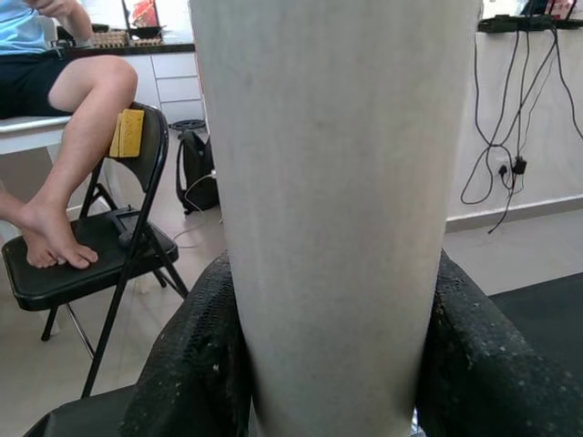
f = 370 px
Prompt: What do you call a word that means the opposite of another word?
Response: An antonym

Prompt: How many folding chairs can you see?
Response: Just one

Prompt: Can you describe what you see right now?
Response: A large pale cylindrical object fills the middle of the view between dark gripper fingers, with a barefoot person, a chair, a black backpack and hanging cables in the room behind it.

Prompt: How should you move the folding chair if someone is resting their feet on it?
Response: Wait until the person has taken their feet off, then grip the frame firmly and move it slowly.

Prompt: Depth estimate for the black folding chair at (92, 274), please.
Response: Along the camera's viewing axis, the black folding chair at (92, 274) is 84.3 centimeters out.

